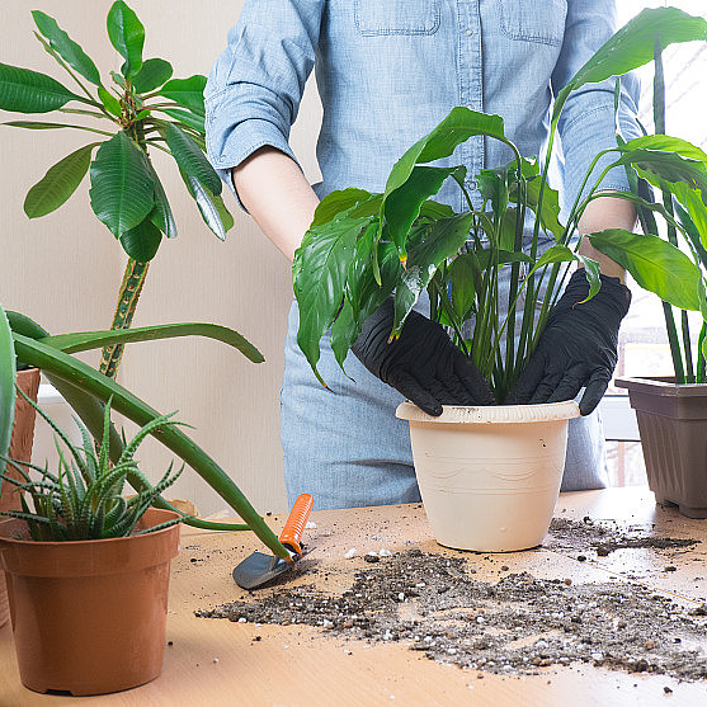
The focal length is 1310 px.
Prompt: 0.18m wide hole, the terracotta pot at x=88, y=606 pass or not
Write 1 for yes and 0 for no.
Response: 1

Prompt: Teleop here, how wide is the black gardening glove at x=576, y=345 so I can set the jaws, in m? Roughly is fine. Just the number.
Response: 0.1

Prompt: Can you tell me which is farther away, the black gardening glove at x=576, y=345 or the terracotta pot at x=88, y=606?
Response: black gardening glove

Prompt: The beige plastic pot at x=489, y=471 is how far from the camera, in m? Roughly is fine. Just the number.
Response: 1.4

